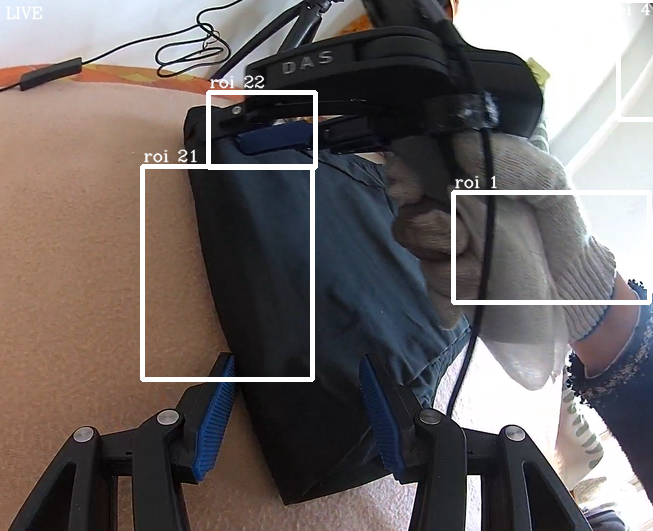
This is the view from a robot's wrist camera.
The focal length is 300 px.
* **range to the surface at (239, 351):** 12.3 cm.
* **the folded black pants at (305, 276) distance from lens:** 17.3 cm.
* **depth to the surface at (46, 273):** 8.5 cm.
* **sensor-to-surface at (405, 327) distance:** 19.6 cm.
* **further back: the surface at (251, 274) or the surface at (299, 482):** The surface at (251, 274).
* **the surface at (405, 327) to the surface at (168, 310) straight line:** 14.8 cm.
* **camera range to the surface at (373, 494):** 11.0 cm.
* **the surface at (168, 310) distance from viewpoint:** 11.5 cm.
